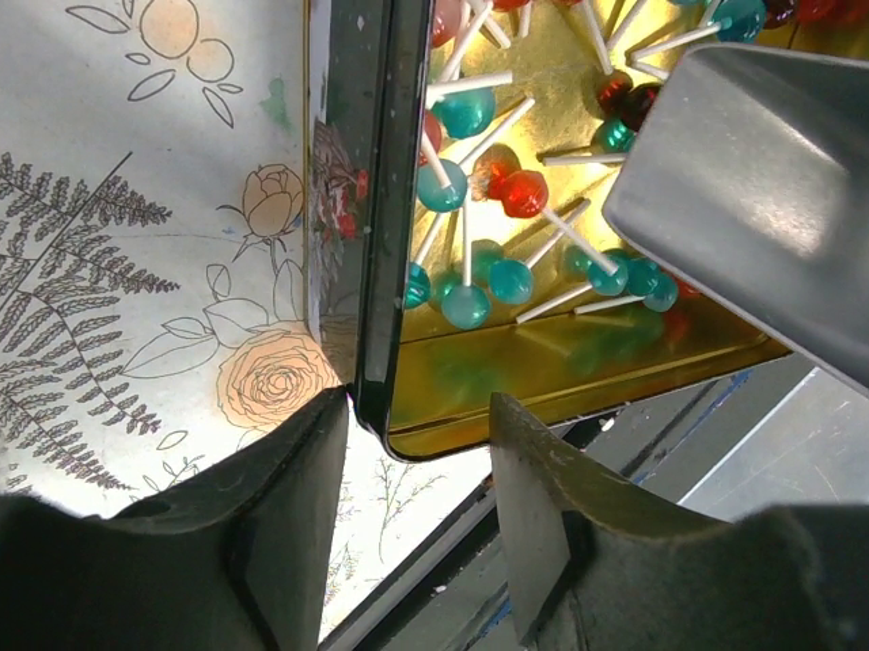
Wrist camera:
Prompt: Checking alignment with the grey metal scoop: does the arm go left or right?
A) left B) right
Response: B

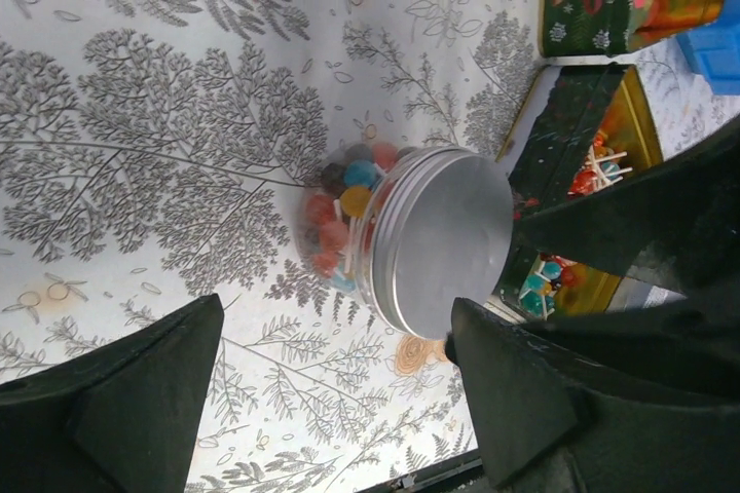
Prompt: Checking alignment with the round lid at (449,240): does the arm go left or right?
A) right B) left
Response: A

